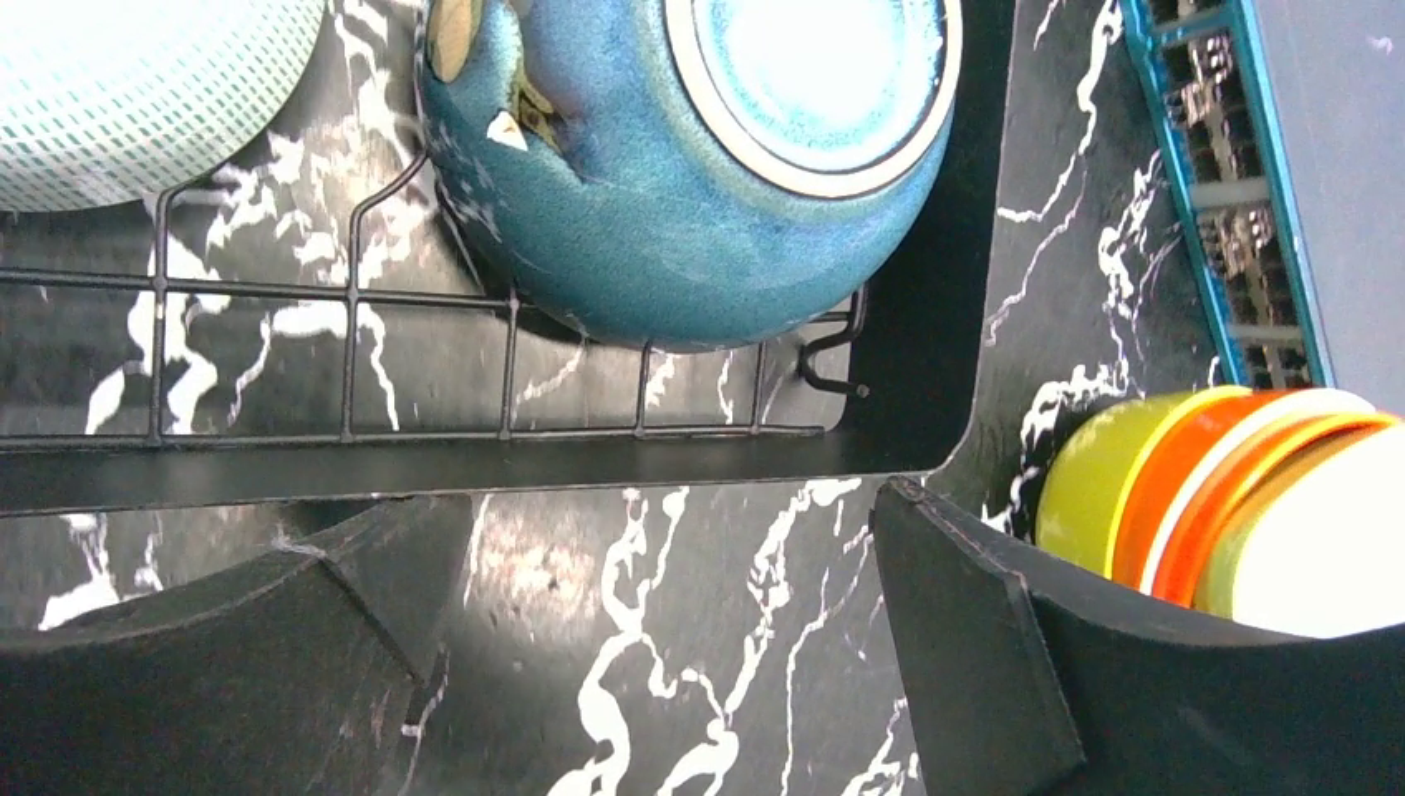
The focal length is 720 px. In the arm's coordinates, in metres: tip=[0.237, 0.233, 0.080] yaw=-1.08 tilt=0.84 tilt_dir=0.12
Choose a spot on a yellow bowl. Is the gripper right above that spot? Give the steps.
Yellow bowl: at (1099, 460)
Where the gripper would land: (620, 463)
Error right in the picture ≈ 0.181 m
Error up in the picture ≈ -0.014 m
Picture right, in the arm's axes = (cos(yaw), sin(yaw)) = (cos(-1.08), sin(-1.08)) = (0.471, -0.882)
Picture up, in the arm's axes = (-sin(yaw), cos(yaw)) = (0.882, 0.471)
Move = error right · picture right + error up · picture up = 0.181 · (0.471, -0.882) + (-0.014) · (0.882, 0.471) = (0.073, -0.166) m
New position = tip + move = (0.237, 0.233) + (0.073, -0.166) = (0.310, 0.067) m
Length of the move = √(0.073² + (-0.166)²) = 0.181 m
Lined up (within 0.02 m)? 0.181 ≥ 0.02, so no
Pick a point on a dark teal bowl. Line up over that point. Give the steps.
Dark teal bowl: at (690, 145)
Where the gripper would land: (620, 463)
Error right in the picture ≈ -0.003 m
Error up in the picture ≈ 0.064 m
Picture right, in the arm's axes = (cos(yaw), sin(yaw)) = (cos(-1.08), sin(-1.08)) = (0.471, -0.882)
Picture up, in the arm's axes = (-sin(yaw), cos(yaw)) = (0.882, 0.471)
Move = error right · picture right + error up · picture up = -0.003 · (0.471, -0.882) + 0.064 · (0.882, 0.471) = (0.055, 0.033) m
New position = tip + move = (0.237, 0.233) + (0.055, 0.033) = (0.292, 0.266) m
Length of the move = √(0.055² + 0.033²) = 0.064 m
Lined up to begin with (within 0.02 m)? 0.064 ≥ 0.02, so no
